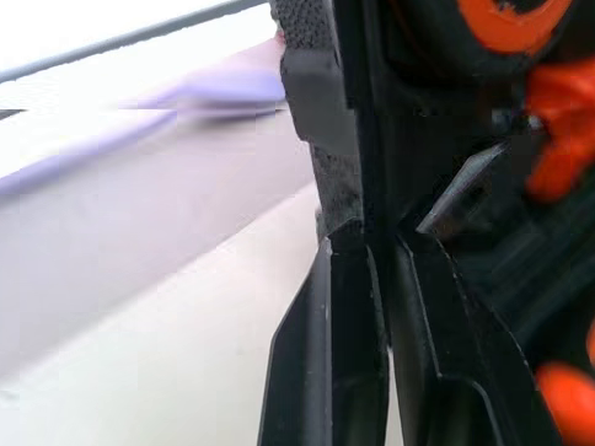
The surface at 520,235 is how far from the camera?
13.4 centimetres.
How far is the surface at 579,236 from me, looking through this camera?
14.1 centimetres.
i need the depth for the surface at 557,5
9.2 centimetres.
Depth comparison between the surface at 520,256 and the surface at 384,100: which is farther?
The surface at 520,256.
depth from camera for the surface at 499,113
11.1 centimetres.
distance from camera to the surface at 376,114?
8.1 centimetres.
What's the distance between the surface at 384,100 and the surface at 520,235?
7.6 centimetres.
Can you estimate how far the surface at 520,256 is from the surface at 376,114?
7.7 centimetres.
